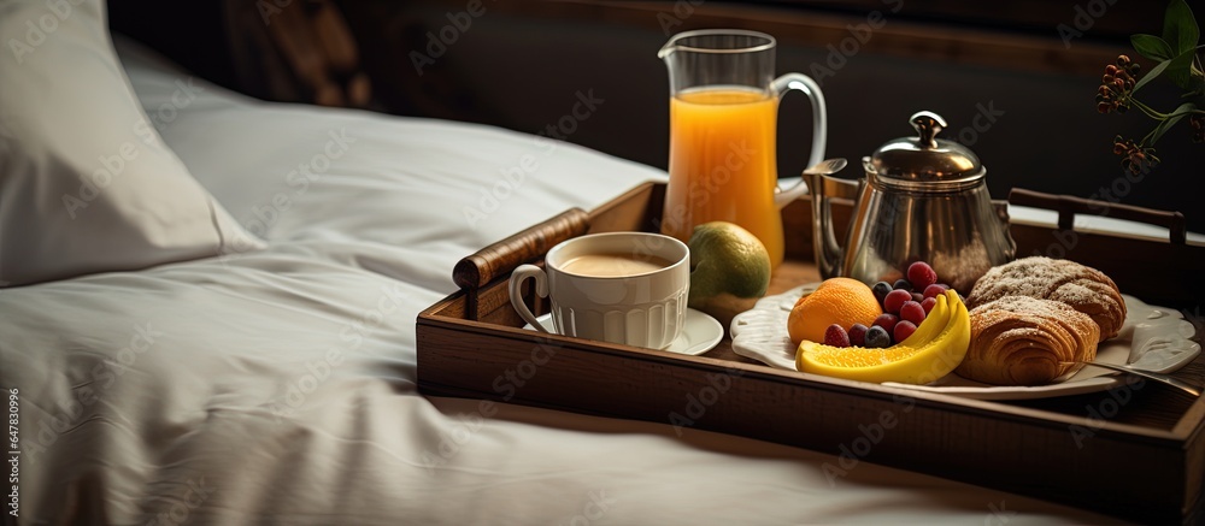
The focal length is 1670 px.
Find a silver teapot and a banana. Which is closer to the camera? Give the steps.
Silver teapot: pixel (912, 213), depth ≈ 120.0 cm
Banana: pixel (903, 355), depth ≈ 107.7 cm
Compare the depths: 107.7 < 120.0
Closer: banana
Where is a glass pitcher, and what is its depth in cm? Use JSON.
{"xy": [729, 133], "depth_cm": 130.3}
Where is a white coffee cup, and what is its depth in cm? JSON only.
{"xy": [611, 288], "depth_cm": 111.8}
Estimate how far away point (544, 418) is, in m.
1.08
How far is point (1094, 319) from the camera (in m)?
1.12
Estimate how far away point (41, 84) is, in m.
1.29
